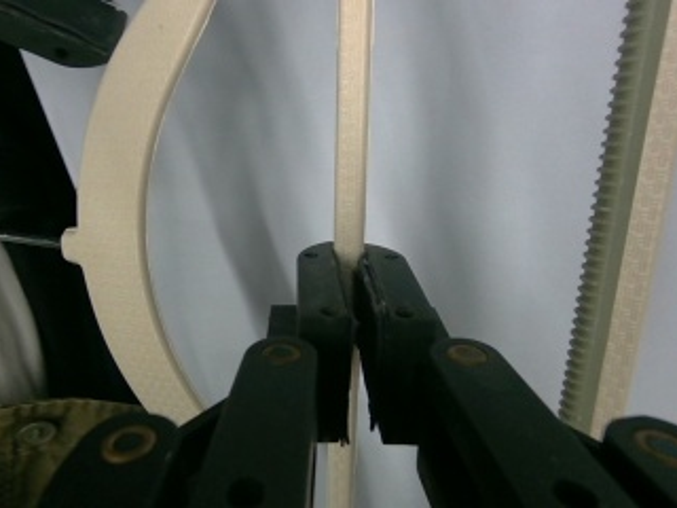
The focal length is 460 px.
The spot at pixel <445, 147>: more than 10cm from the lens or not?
Yes
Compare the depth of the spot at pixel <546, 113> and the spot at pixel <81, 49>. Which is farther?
The spot at pixel <546, 113>
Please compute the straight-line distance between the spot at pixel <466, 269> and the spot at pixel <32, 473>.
20.1cm
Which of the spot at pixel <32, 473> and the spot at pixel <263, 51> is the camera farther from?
The spot at pixel <32, 473>
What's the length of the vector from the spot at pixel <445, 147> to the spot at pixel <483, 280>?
4.6cm
